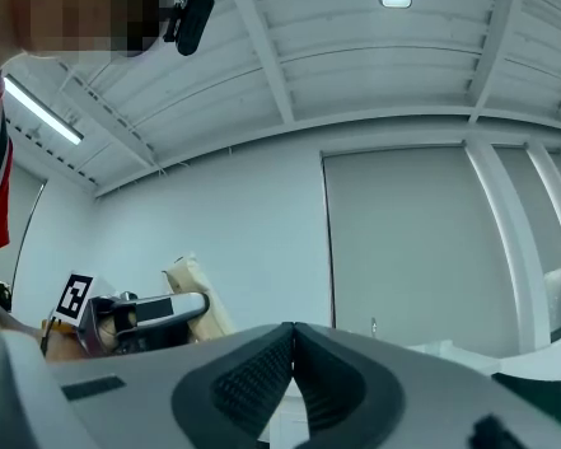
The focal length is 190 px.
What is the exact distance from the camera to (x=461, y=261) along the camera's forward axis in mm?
1114

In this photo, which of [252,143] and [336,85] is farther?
[252,143]

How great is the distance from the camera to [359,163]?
1.69 metres

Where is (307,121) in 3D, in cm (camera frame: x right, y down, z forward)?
(23.8, -95.6, 164.8)

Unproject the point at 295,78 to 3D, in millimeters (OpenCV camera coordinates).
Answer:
(118, -1275, 1442)

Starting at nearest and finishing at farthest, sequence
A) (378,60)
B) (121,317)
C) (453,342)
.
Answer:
(121,317) → (453,342) → (378,60)

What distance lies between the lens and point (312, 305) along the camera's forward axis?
1.28 m

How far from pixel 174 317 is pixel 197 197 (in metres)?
2.04

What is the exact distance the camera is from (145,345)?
0.17 metres

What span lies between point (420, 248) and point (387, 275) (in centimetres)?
34.4

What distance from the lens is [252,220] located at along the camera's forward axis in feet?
5.48

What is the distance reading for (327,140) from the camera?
5.577 ft

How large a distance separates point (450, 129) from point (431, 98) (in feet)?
1.14

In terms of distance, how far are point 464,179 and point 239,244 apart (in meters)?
2.15

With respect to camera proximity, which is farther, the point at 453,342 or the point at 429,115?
the point at 429,115

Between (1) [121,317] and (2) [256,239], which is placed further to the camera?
(2) [256,239]

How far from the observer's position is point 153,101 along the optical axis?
158.4 cm

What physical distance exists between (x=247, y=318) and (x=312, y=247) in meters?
0.75

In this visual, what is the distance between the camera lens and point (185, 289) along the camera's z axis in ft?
0.67

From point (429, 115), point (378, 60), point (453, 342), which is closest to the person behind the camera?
point (453, 342)

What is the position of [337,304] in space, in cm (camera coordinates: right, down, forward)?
(41.6, 58.9, 130.4)

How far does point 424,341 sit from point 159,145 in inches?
131.48

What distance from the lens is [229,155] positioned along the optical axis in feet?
6.74
